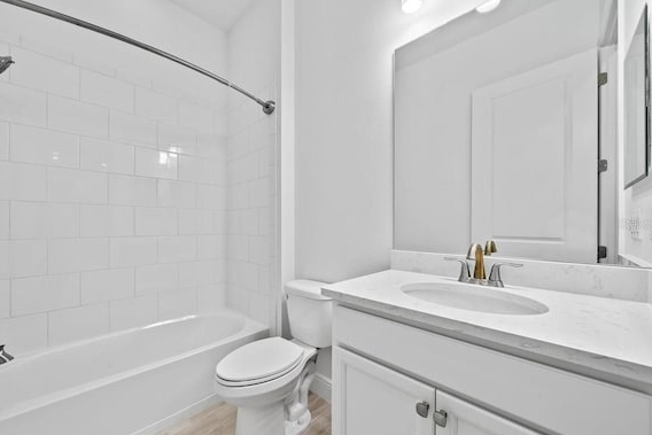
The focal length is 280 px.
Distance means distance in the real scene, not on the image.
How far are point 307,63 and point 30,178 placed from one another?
5.73ft

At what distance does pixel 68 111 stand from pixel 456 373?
2.30m

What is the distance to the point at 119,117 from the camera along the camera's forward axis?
1807 mm

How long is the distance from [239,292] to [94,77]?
5.65ft

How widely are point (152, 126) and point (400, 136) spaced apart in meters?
1.69

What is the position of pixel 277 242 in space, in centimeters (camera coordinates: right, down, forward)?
(-33, 17, 186)

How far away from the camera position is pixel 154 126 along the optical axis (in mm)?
1955

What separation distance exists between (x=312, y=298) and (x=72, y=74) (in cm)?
195

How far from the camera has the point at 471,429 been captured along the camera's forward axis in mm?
688

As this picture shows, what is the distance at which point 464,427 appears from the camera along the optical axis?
699 mm

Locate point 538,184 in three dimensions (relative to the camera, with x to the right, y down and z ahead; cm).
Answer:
(74, -11, 104)

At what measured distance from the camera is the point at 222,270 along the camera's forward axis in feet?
7.58

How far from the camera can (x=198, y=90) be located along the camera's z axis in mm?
2193

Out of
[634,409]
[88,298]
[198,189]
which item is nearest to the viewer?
[634,409]

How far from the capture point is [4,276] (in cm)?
139

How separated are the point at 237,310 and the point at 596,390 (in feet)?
6.87

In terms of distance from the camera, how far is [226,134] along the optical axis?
2.37 m

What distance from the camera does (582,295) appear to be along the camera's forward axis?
928mm

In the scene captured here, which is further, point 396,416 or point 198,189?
point 198,189

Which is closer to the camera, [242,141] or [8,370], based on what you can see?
[8,370]

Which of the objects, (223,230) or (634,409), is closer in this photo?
(634,409)

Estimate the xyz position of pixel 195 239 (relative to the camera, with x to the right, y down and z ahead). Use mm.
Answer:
(-1023, 172, 2152)

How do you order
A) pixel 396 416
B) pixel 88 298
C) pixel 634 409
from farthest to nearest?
1. pixel 88 298
2. pixel 396 416
3. pixel 634 409
